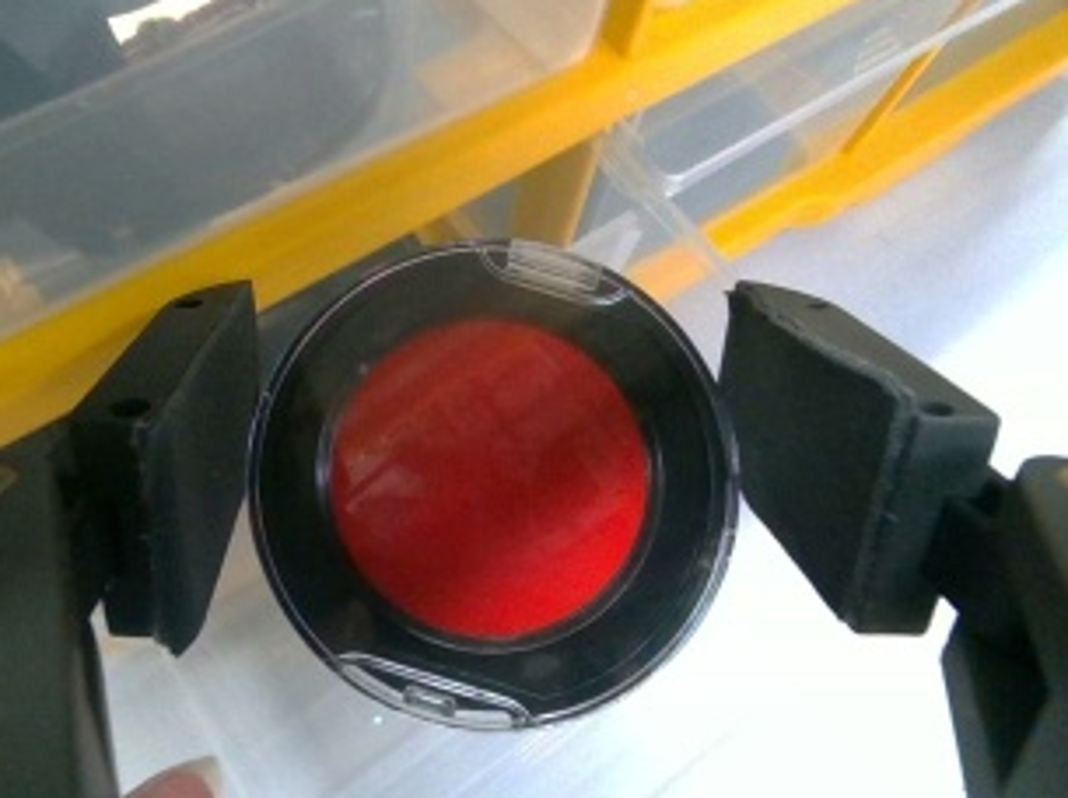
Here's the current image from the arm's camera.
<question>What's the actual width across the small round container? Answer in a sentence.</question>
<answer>A grasp on the small round container requires a jaw opening of about 5.4 centimetres.</answer>
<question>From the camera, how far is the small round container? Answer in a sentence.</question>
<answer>The camera is separated from the small round container by 8.5 centimetres.</answer>
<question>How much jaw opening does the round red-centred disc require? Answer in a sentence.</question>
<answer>A grasp on the round red-centred disc requires a jaw opening of about 3.6 centimetres.</answer>
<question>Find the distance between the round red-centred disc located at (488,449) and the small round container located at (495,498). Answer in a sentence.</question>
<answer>As the crow flies, the round red-centred disc located at (488,449) to the small round container located at (495,498) is 0.6 centimetres.</answer>
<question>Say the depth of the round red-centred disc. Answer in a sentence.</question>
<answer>From the viewpoint of this photo, the round red-centred disc is 8.6 centimetres away.</answer>
